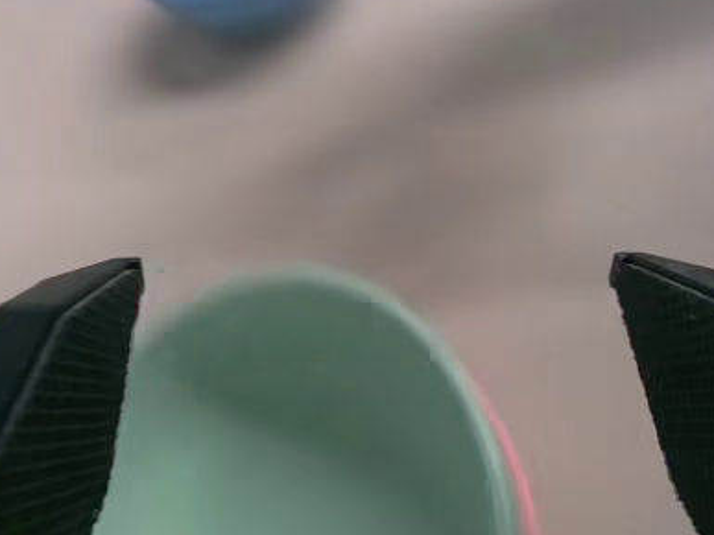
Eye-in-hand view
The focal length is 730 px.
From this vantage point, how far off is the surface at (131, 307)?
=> 9.6 centimeters.
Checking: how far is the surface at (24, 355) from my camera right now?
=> 6.6 centimeters.
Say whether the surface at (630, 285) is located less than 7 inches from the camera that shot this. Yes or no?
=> Yes.
